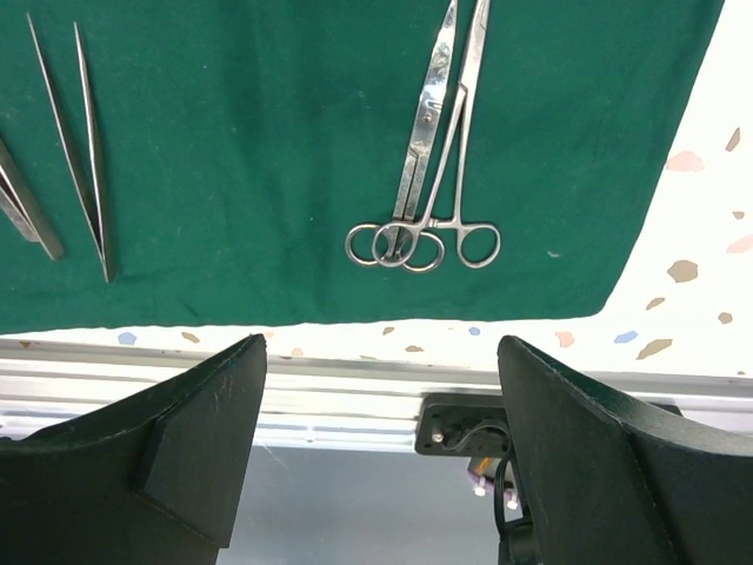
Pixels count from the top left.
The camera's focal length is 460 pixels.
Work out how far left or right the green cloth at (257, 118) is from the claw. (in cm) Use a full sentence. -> The lateral offset of the green cloth from the gripper fingertips is 5.7 centimeters to the left.
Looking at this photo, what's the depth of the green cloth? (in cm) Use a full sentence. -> The green cloth appears at a camera distance of 20.8 centimeters.
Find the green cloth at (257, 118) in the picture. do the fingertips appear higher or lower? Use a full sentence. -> The fingertips are lower in the picture.
